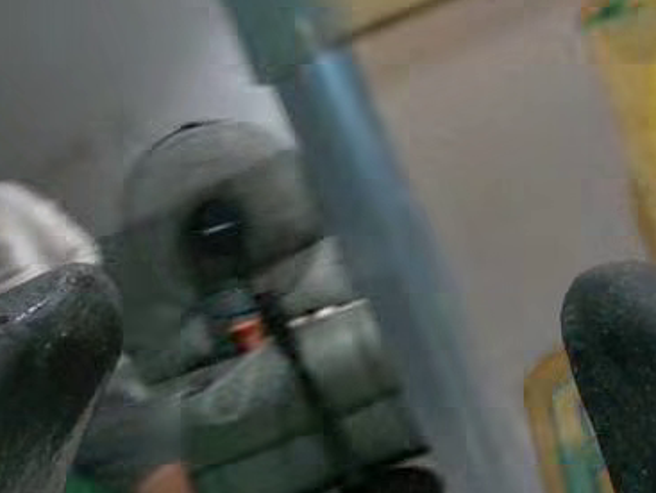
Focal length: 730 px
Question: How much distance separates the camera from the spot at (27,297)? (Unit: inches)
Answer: 3.3in

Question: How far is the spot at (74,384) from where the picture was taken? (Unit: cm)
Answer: 8.6cm

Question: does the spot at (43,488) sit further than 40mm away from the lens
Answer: yes

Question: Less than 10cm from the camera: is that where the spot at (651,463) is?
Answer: yes

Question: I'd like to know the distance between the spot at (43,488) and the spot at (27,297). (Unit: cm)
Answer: 2.2cm

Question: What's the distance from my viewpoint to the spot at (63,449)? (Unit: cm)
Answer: 8.5cm

